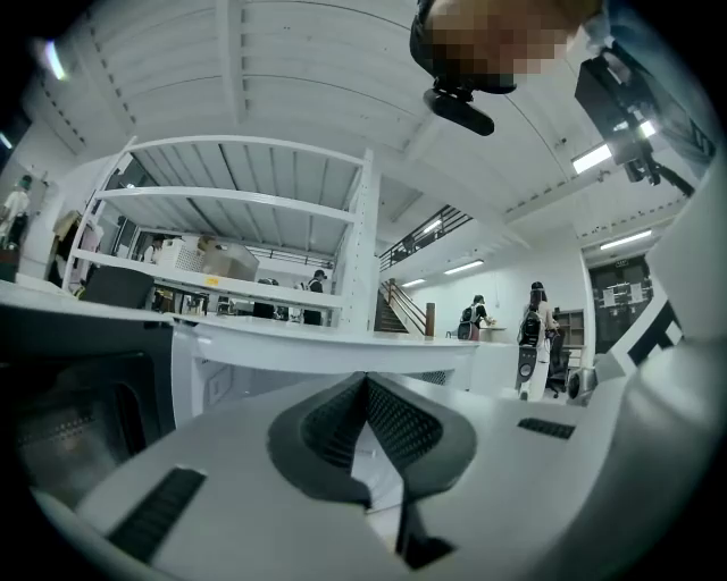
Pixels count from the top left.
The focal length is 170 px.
the spot at pixel (474, 190) camera range	1.9 m
the spot at pixel (449, 320) distance to camera	4.3 m
the spot at pixel (289, 264) z distance from camera	5.7 m
the spot at pixel (454, 235) distance from viewpoint	3.3 m
the spot at pixel (226, 221) camera distance	0.9 m
